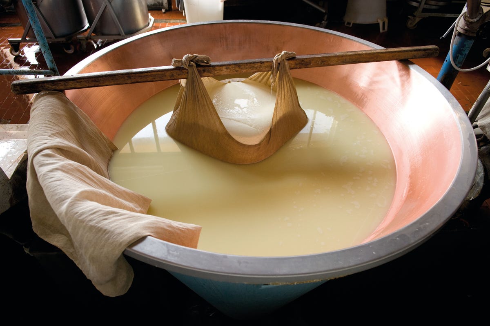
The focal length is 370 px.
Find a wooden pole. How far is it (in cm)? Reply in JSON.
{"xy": [213, 69], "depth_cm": 143.5}
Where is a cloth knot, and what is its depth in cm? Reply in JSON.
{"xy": [191, 61], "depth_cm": 139.4}
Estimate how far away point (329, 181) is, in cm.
148.5
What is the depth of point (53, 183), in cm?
97.1
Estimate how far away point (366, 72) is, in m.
1.794
